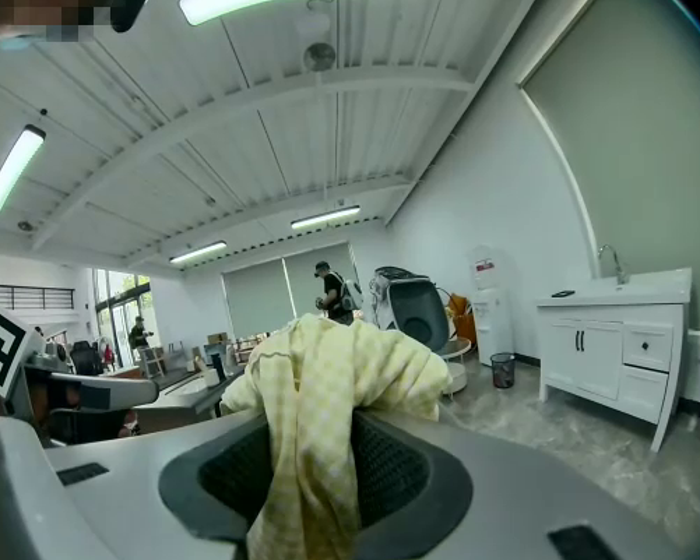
Input: Am I right that the surface at column 370, row 169 is closer to the camera than the surface at column 350, row 126, or not? Write 1 for yes and 0 for no.
Output: 0
Input: Tell me how far it is between the surface at column 443, row 270 and the surface at column 481, row 286. Measure in metres.
Output: 1.04
Input: Would the surface at column 278, row 173 be farther from the viewpoint than the surface at column 285, row 193? Write 1 for yes and 0 for no.
Output: 0
Input: What depth would a depth sensor at the camera report for the surface at column 159, row 376 (metres)?
Output: 3.17
Input: what is distance of the surface at column 481, row 286 to the camera
Measure in metres.
Output: 2.15
